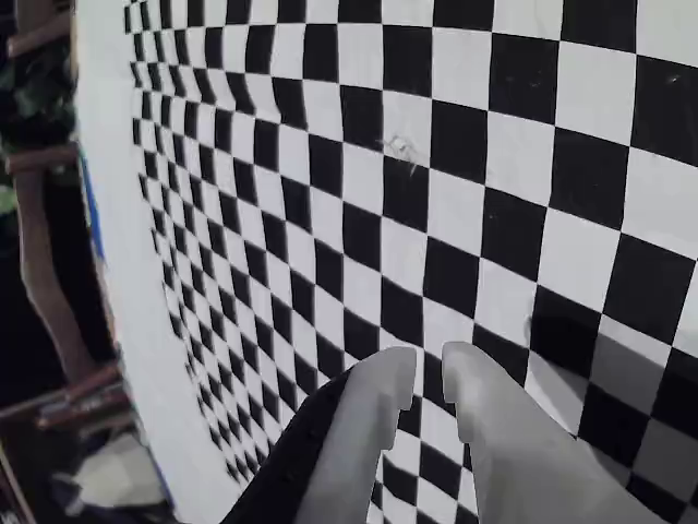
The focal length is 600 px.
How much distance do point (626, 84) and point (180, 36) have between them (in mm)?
230

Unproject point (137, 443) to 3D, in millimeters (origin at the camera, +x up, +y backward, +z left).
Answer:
(-450, -1263, 615)

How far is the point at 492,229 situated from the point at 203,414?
1.117ft

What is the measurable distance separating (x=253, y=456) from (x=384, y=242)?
230 millimetres

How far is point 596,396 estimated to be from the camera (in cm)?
14.2

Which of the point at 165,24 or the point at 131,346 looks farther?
the point at 131,346

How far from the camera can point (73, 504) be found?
112.1 cm

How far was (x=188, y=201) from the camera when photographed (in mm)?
320

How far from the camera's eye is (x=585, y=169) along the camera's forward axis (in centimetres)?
12.8

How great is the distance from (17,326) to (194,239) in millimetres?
942

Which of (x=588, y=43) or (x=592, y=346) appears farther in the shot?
(x=592, y=346)

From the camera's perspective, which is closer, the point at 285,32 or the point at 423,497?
the point at 285,32

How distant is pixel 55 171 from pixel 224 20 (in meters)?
0.794

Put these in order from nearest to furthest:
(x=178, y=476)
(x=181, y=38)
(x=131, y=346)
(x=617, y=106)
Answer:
1. (x=617, y=106)
2. (x=181, y=38)
3. (x=131, y=346)
4. (x=178, y=476)

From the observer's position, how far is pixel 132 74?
13.91 inches

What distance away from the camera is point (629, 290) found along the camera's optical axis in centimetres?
12.7

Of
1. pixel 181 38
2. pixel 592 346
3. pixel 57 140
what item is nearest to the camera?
pixel 592 346

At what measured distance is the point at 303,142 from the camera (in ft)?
0.690

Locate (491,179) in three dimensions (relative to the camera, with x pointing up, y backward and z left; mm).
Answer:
(20, -151, -25)

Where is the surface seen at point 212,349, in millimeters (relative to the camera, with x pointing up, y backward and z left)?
(-58, -359, 113)

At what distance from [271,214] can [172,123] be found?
0.111 metres

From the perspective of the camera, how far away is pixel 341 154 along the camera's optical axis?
0.196 m

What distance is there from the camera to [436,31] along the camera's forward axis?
0.149 meters
